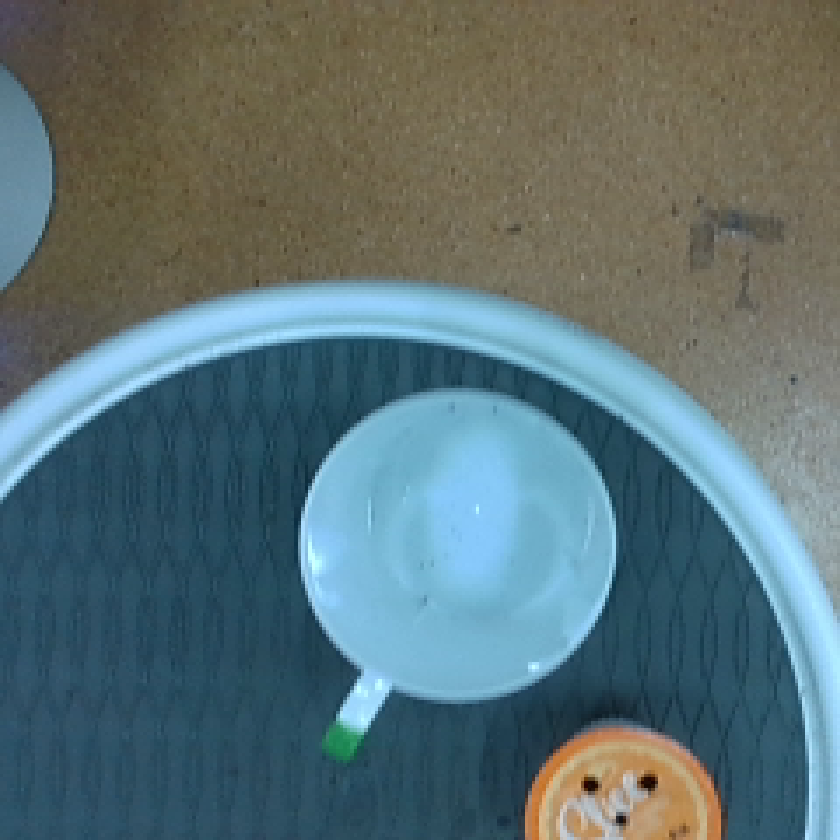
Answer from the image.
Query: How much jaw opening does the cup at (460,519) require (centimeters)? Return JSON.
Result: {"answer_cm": 7.1}
